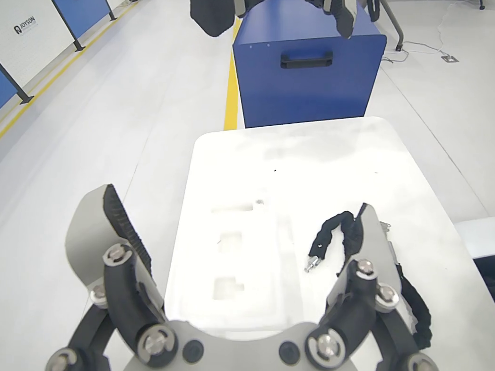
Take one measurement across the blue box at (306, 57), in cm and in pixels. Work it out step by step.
Physical span ≈ 40.6 cm
Edge pixels: (235, 64), (384, 50)
Apparent span = √((384 - 235)² + (64 - 50)²) = 150 px
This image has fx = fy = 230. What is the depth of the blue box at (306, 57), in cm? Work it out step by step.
Depth = focal length × physical span / apparent span = 230 × 40.6 / 150 = 62.3 cm
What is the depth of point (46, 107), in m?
2.372
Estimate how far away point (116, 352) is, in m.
0.907
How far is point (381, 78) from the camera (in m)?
1.892
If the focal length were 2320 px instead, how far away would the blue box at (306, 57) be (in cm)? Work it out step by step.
Depth = focal length × physical span / apparent span = 2320 × 40.6 / 150 = 627.9 cm
